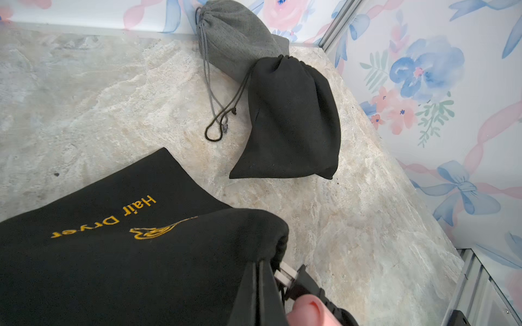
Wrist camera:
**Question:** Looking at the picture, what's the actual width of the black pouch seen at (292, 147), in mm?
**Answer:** about 141 mm

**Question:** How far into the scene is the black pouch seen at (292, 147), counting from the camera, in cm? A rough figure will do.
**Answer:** about 27 cm

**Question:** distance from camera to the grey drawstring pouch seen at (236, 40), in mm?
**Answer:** about 316 mm

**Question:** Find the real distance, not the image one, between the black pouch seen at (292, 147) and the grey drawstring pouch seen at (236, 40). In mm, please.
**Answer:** about 205 mm

